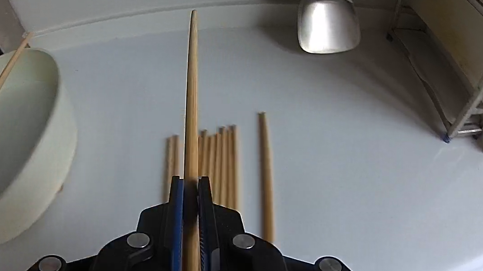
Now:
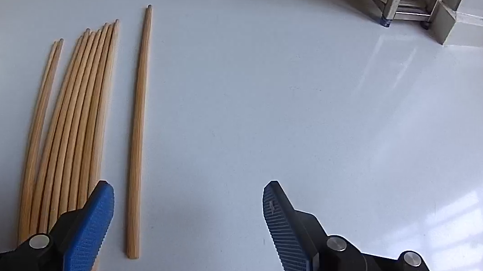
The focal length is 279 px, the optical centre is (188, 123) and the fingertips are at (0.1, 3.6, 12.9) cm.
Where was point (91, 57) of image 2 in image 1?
[216, 163]
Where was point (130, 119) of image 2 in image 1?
[262, 229]
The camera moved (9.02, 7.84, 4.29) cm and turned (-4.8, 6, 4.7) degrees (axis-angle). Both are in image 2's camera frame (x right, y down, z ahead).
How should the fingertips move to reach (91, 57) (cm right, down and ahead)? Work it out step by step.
Same point in image 1: (216, 163)
Lens distortion: too large to triangulate
Estimated depth: about 23.8 cm
Right of the camera: about -8.9 cm
Down from the camera: about -6.0 cm
Offset = (right, down, depth) - fingertips = (-8.9, -6.0, 23.8) - (0.1, 3.6, 12.9) = (-9.0, -9.6, 10.9) cm
Would the fingertips close on that exact spot? no
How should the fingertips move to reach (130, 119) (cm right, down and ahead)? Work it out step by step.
Same point in image 1: (262, 229)
Lens distortion: too large to triangulate
Estimated depth: about 19.9 cm
Right of the camera = (x - centre x) * depth / focal length = (130 - 188) * 19.9 / 279 = -4.1 cm
Down from the camera = (y - centre y) * depth / focal length = (119 - 123) * 19.9 / 279 = -0.3 cm
Offset = (right, down, depth) - fingertips = (-4.1, -0.3, 19.9) - (0.1, 3.6, 12.9) = (-4.2, -3.9, 7.0) cm
Would the fingertips close on that exact spot? no
